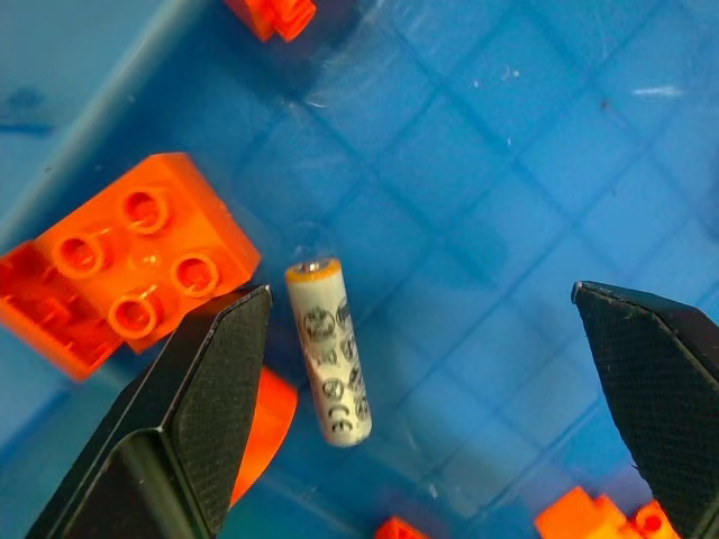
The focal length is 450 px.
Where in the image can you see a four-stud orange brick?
(135, 264)

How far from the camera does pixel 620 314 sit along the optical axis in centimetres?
8.5

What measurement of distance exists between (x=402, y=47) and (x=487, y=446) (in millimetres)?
121

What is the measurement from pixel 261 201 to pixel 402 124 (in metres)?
0.04

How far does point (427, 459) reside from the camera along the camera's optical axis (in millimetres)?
142

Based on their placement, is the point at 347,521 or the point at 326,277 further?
the point at 347,521

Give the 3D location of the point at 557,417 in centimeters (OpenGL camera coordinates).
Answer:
(6.6, -4.8, -14.3)

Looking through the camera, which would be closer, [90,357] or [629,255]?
[90,357]

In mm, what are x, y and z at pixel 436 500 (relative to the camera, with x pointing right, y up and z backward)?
(28, -77, -147)

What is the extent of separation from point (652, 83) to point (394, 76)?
0.227 feet

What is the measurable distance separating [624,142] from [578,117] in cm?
1.5

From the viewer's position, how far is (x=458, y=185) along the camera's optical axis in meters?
0.12

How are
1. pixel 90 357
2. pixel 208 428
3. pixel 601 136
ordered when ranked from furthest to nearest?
1. pixel 601 136
2. pixel 90 357
3. pixel 208 428

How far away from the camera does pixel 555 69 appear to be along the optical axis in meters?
0.11

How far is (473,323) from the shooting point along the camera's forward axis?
0.13m

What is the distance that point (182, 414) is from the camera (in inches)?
2.42

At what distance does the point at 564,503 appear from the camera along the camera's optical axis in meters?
0.15

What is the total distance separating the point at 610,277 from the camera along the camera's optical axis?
0.431 feet
